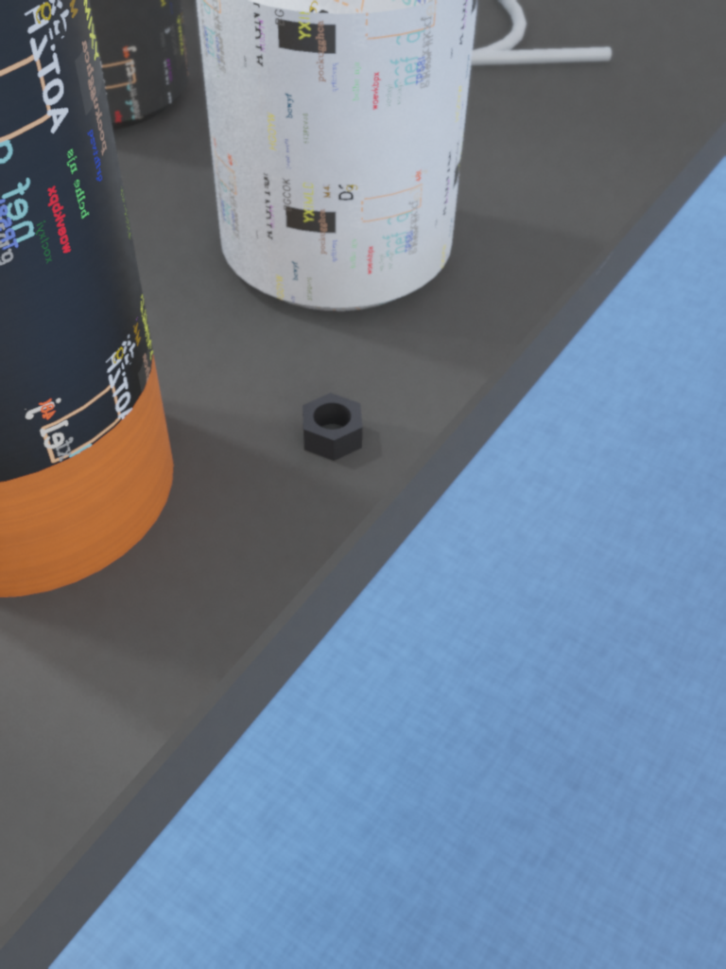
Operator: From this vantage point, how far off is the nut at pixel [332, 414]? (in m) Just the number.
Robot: 0.272
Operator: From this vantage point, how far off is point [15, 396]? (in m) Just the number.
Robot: 0.191
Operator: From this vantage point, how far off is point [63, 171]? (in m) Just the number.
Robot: 0.172
